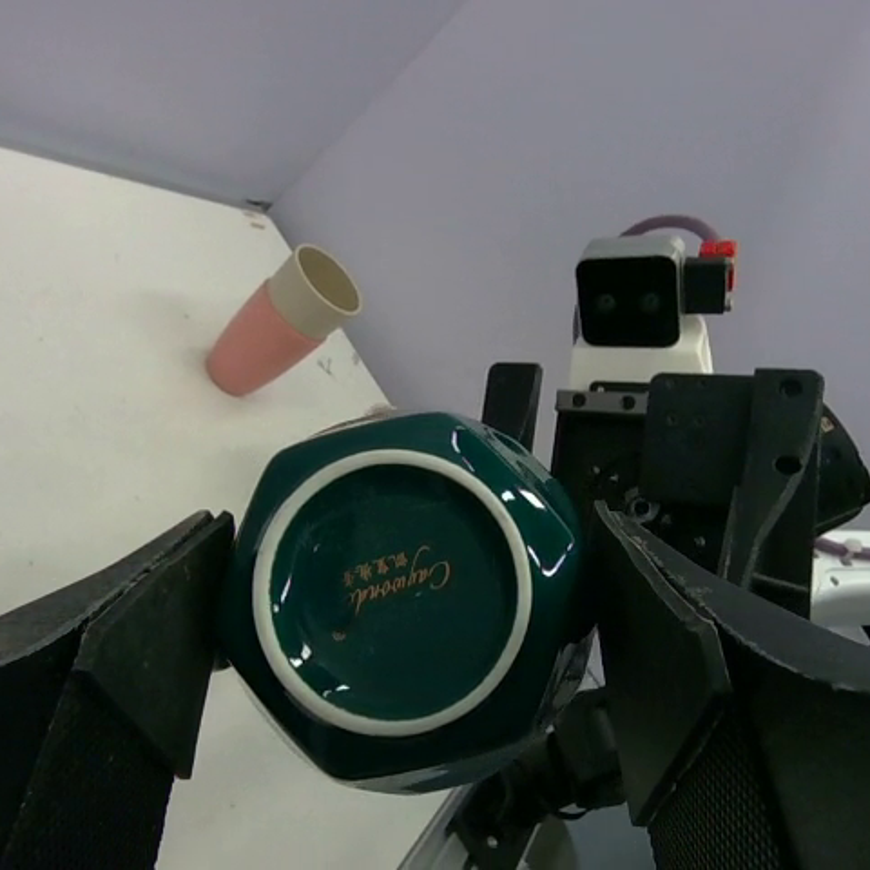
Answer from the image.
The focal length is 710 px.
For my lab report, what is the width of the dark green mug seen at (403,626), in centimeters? 6.2
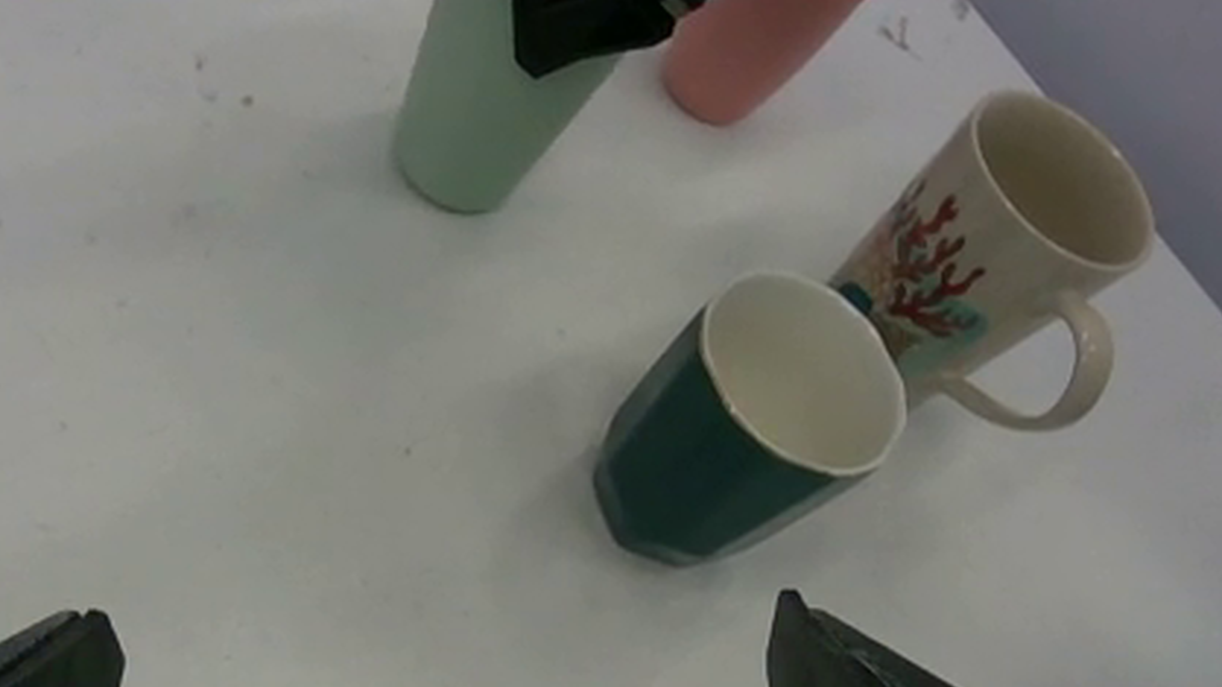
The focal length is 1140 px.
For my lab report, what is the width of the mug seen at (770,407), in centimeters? 7.6
